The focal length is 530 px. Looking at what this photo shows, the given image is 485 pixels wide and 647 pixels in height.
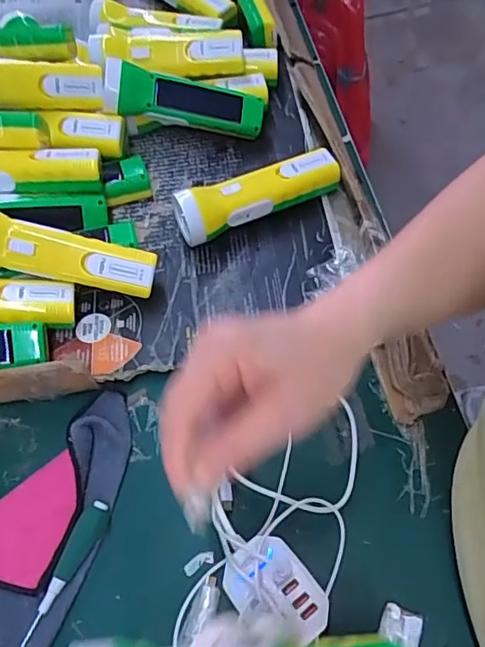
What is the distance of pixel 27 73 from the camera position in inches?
20.84

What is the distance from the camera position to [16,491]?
415mm

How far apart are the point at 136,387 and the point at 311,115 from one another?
357mm

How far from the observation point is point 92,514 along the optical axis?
394 millimetres

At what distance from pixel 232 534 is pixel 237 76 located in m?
0.489

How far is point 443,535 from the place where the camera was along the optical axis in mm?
378

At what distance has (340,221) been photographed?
0.533 metres

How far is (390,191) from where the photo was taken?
5.833 ft

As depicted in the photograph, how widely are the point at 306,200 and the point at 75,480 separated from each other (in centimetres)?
34.0

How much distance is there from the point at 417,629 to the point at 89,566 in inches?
9.40

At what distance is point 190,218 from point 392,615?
365mm

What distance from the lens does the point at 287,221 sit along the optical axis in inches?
21.29

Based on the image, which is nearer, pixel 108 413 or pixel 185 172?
pixel 108 413

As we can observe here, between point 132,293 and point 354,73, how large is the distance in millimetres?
1094

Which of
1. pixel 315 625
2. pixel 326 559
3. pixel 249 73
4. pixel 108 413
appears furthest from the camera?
pixel 249 73

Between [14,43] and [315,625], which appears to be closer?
[315,625]

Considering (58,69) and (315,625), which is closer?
(315,625)

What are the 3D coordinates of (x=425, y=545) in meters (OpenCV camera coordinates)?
(0.135, 0.164, 0.376)

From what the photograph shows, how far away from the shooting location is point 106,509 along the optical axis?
397 millimetres

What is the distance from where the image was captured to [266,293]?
1.628 ft

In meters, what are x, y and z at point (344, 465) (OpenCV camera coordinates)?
(0.081, 0.112, 0.410)

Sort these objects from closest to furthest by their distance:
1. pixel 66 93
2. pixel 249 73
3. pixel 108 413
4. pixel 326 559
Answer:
pixel 326 559 → pixel 108 413 → pixel 66 93 → pixel 249 73

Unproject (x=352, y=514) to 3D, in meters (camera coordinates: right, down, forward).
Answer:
(0.084, 0.146, 0.392)
